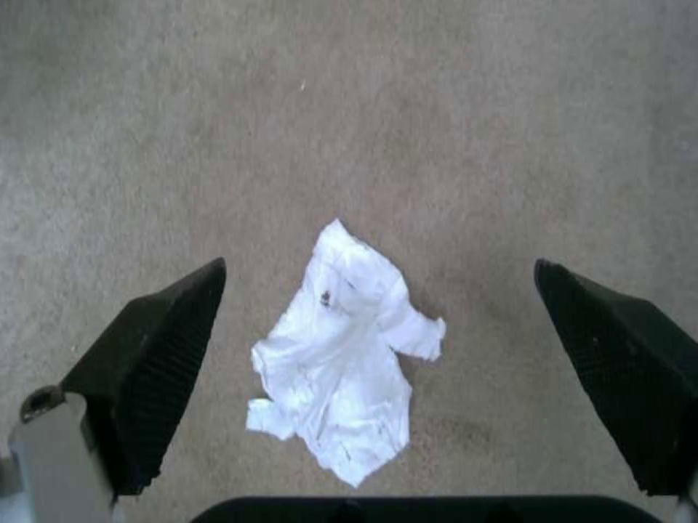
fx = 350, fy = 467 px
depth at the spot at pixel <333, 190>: 9.5 inches
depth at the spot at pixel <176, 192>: 9.5 inches
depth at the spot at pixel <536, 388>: 9.1 inches
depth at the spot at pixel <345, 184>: 9.5 inches
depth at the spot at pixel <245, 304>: 9.3 inches
